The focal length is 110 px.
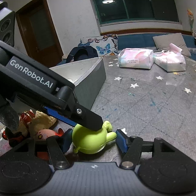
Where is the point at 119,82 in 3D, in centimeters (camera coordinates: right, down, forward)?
(5.9, -4.4, 31.0)

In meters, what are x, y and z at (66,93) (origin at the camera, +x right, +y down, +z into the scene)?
(-0.023, -0.003, 0.079)

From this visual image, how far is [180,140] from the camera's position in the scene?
4.90 inches

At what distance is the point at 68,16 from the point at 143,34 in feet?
4.438

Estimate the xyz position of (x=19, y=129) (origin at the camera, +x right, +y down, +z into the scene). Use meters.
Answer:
(-0.152, 0.059, 0.173)

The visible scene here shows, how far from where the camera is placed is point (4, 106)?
0.283 ft

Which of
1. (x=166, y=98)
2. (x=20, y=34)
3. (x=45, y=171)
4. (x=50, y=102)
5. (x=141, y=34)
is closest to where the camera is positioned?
(x=45, y=171)

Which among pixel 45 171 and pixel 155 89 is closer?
pixel 45 171

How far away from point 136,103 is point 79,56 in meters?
1.275

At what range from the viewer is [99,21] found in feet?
6.885

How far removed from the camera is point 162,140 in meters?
0.078

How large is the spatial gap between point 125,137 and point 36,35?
2.783 metres

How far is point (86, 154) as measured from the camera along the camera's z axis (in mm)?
150

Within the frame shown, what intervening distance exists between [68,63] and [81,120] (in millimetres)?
297

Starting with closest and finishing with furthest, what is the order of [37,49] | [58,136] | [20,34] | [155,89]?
[58,136] < [155,89] < [20,34] < [37,49]

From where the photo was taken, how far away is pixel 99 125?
0.390 feet

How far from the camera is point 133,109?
207mm

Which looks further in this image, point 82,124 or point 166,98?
point 166,98

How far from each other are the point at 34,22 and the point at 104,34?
1.624 metres

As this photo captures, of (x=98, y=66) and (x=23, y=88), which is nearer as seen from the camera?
(x=23, y=88)

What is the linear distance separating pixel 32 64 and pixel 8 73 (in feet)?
0.058

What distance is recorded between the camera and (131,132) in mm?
165

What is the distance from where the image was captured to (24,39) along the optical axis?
181.2 centimetres
